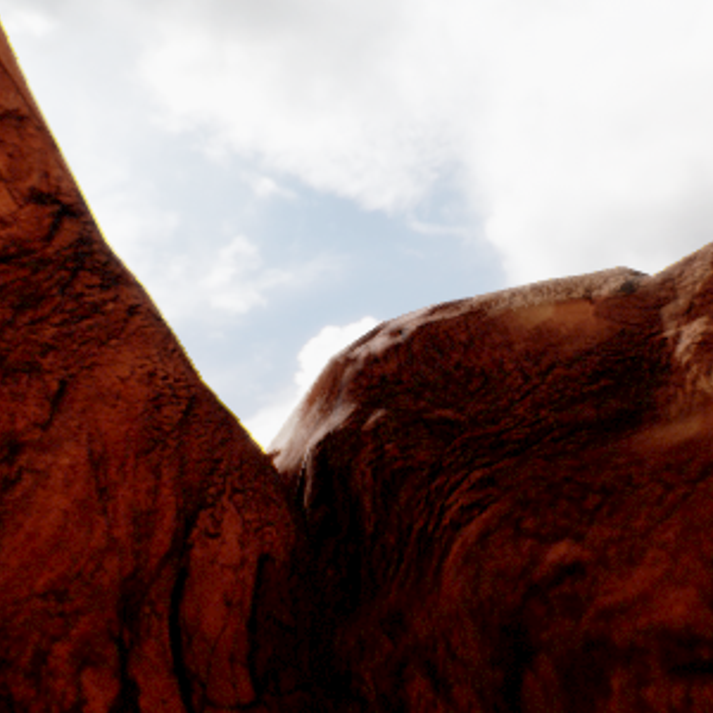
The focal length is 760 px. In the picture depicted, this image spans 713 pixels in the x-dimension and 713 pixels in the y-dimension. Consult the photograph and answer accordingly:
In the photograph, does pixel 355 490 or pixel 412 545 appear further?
pixel 355 490

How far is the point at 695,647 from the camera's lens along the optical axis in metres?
7.87

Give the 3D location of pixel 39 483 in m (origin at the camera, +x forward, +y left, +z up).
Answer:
(7.63, 2.90, -1.18)

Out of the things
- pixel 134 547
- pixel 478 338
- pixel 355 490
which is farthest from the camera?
pixel 478 338

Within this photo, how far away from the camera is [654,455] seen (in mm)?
9645

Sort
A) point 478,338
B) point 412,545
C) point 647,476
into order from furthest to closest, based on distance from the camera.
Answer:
point 478,338 > point 412,545 > point 647,476

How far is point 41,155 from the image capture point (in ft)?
32.0

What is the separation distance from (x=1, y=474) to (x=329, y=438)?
21.2 ft

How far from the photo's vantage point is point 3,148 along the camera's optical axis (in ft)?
30.5

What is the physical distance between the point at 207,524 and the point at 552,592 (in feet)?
14.2

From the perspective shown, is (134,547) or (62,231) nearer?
(134,547)

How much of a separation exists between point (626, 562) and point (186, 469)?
555cm

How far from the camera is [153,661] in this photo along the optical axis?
8061mm

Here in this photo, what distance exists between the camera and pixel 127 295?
10.8m

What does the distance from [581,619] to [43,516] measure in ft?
19.2

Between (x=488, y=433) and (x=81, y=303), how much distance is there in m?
6.05

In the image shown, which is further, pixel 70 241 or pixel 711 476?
pixel 70 241

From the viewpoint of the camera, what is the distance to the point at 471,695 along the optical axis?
9299 mm

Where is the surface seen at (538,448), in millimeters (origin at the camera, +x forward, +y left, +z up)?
(10917, -2719, -1338)

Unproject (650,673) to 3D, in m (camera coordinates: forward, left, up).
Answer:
(8.01, -3.23, -3.45)

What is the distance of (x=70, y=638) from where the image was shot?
7.05 metres

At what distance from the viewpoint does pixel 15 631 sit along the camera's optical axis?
6.58m

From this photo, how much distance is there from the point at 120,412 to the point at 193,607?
243 centimetres
